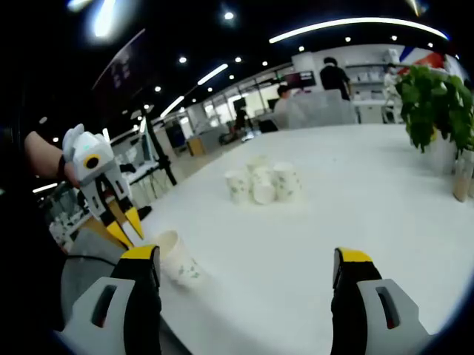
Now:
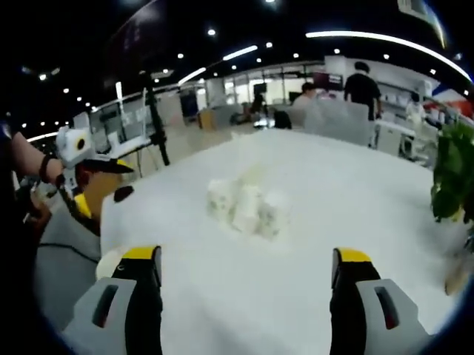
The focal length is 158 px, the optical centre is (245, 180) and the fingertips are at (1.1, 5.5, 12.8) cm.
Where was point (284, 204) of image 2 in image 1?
[291, 167]
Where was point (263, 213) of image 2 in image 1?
[275, 181]
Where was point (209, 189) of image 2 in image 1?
[227, 177]
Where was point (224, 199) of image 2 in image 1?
[241, 182]
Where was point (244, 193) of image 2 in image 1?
[257, 175]
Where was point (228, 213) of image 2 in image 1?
[248, 192]
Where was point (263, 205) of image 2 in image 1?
[274, 175]
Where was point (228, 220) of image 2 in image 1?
[249, 198]
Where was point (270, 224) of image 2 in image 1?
[284, 186]
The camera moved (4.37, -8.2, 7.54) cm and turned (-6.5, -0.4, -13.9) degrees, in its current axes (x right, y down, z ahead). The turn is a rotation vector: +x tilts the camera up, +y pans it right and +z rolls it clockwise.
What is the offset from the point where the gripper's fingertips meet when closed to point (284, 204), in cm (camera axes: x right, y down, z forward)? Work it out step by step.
Same point in image 1: (291, 167)
Lens distortion: small
Corrected for the turn = (291, 167) rotated by (6.5, 0.4, 13.9) degrees = (297, 161)
Disparity in y = 161 - 204 = -43 px
Pixels from centre = 161 - 180 = -19 px
Depth = (focal length × move down - pixels from centre × move ahead) / disparity = (158 × (-8.2) - (-19) × 7.54) / (-43) = (-1295.6 - (-143.26)) / (-43) = -1152.34 / (-43) = 26.8 cm
Right of the camera ≈ 6.9 cm
Down from the camera ≈ 4.2 cm
Offset = (right, down, depth) - fingertips = (6.9, 4.2, 26.8) - (1.1, 5.5, 12.8) = (5.8, -1.3, 14.0) cm
Between the fingers? no
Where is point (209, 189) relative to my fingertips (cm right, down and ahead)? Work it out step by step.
Same point in image 1: (227, 177)
Lens distortion: small
Corrected for the turn = (227, 177) rotated by (6.5, 0.4, 13.9) degrees = (231, 155)
Disparity in y = 155 - 189 = -34 px
Pixels from centre = 155 - 180 = -25 px
Depth = (focal length × move down - pixels from centre × move ahead) / disparity = (158 × (-8.2) - (-25) × 7.54) / (-34) = (-1295.6 - (-188.5)) / (-34) = -1107.1 / (-34) = 32.6 cm
Right of the camera ≈ -7.6 cm
Down from the camera ≈ 2.0 cm
Offset = (right, down, depth) - fingertips = (-7.6, 2.0, 32.6) - (1.1, 5.5, 12.8) = (-8.7, -3.5, 19.8) cm
Between the fingers? no
